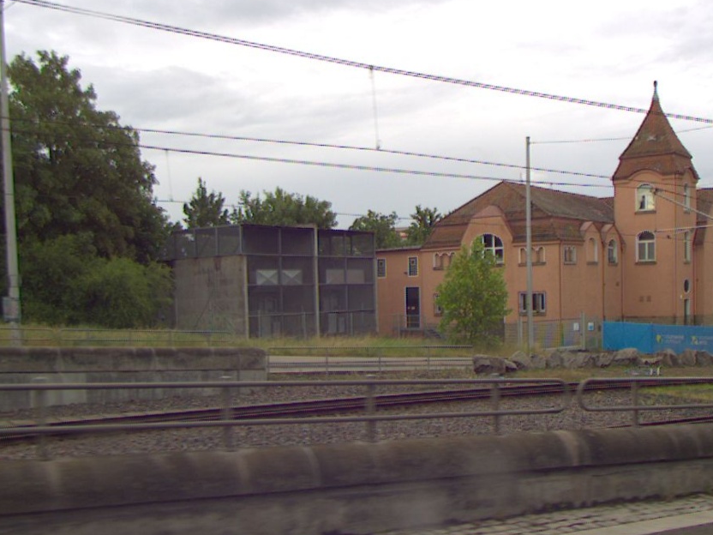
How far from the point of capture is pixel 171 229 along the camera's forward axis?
173 ft

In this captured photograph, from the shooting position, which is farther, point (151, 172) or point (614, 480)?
point (151, 172)

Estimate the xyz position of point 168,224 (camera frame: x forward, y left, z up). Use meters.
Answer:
(61.65, 13.66, 2.97)

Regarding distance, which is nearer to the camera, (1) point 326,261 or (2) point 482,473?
(2) point 482,473

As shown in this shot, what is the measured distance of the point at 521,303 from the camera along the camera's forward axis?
5965cm

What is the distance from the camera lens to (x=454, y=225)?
63488 millimetres

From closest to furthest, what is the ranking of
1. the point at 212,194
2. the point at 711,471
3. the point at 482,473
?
the point at 482,473 → the point at 711,471 → the point at 212,194

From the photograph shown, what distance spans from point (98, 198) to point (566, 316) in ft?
106

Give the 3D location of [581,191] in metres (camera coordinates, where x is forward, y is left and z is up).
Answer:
(74.61, -19.60, 6.26)

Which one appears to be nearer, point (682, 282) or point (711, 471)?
point (711, 471)

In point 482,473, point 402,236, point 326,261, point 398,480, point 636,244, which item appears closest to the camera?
point 398,480

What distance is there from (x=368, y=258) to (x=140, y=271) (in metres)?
20.4

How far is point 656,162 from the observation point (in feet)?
216

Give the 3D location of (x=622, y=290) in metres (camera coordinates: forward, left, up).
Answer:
(67.10, -21.08, -1.78)

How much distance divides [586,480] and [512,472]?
2.41 feet

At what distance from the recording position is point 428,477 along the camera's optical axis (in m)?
5.92

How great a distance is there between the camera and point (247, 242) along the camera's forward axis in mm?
57543

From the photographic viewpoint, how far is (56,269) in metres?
41.3

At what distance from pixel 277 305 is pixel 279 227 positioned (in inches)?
245

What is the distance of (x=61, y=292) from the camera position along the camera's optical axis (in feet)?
133

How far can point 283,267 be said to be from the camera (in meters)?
52.3

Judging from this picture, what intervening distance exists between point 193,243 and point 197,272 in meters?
1.68

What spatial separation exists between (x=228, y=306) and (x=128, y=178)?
29.6ft
